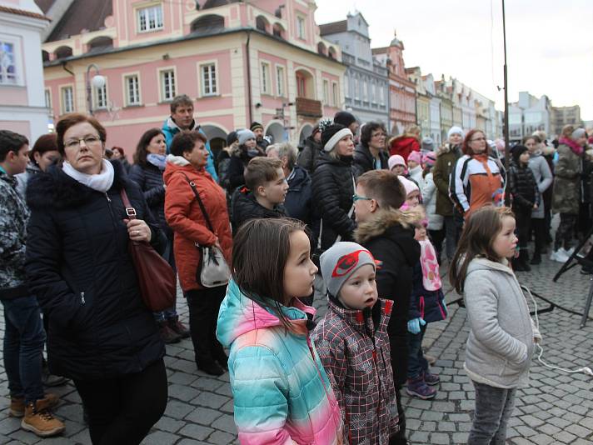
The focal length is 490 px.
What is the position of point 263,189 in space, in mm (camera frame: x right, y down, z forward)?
(-263, -263, 3951)

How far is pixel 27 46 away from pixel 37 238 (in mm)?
21604

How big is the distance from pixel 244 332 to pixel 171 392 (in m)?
2.72

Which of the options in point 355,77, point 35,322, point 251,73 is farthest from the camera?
point 355,77

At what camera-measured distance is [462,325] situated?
18.1ft

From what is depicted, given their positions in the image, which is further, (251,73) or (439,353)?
(251,73)

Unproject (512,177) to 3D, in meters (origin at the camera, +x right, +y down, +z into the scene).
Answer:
(3.61, -0.74, 8.28)

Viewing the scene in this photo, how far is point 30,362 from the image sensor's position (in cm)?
345

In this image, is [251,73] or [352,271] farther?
[251,73]

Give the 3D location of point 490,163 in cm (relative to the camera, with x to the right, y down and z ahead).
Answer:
(262, -79, 671)

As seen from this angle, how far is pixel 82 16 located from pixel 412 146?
3191cm

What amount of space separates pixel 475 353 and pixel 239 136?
4573 mm

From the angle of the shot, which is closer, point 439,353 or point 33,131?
point 439,353

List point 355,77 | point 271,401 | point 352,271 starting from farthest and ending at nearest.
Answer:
point 355,77
point 352,271
point 271,401

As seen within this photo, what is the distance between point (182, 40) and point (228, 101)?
3.98m

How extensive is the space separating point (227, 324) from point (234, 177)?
485cm

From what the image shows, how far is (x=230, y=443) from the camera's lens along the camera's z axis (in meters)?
3.24

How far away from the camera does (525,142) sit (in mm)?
9553

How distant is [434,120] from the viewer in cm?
6534

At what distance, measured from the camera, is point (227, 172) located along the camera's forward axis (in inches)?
267

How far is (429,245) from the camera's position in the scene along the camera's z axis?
406 centimetres

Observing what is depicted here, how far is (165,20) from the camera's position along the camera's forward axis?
26.5m

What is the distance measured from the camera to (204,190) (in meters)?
4.14
